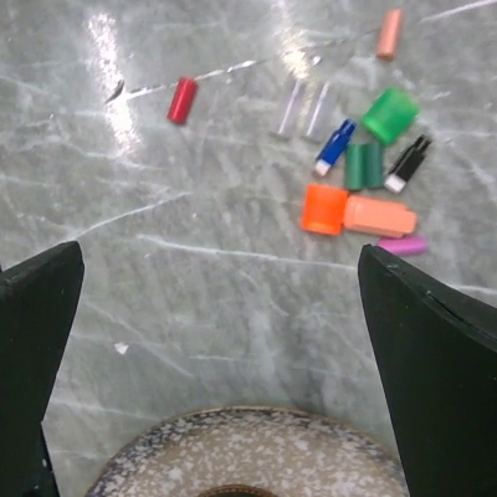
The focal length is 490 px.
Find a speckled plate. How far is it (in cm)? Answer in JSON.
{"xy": [285, 452], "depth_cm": 33.4}
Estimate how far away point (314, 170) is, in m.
0.338
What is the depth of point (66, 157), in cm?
34.9
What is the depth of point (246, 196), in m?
0.341
